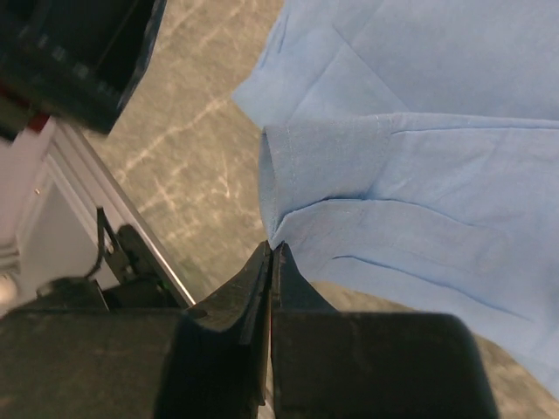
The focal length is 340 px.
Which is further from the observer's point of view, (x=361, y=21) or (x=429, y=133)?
(x=361, y=21)

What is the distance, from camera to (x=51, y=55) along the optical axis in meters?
0.071

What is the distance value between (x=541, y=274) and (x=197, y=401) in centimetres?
25.6

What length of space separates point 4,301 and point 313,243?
2.081 feet

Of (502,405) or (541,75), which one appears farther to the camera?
(502,405)

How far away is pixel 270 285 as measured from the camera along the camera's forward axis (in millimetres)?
98

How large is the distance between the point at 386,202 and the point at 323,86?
0.124 meters

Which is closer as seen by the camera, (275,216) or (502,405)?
(275,216)

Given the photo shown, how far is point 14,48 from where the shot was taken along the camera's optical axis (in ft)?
0.218

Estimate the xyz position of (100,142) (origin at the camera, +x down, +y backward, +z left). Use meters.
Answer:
(-0.087, -0.454, 0.249)

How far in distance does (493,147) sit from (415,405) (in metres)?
0.243

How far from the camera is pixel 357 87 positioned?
280mm

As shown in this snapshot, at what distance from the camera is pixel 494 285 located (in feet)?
0.780

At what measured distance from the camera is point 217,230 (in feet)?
1.215

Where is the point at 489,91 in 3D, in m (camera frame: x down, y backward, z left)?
(-0.081, -0.235, -0.141)

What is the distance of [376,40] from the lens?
26.9 cm

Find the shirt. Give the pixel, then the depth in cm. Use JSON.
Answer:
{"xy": [410, 175], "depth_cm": 22.8}

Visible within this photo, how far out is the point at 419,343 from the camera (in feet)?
0.103
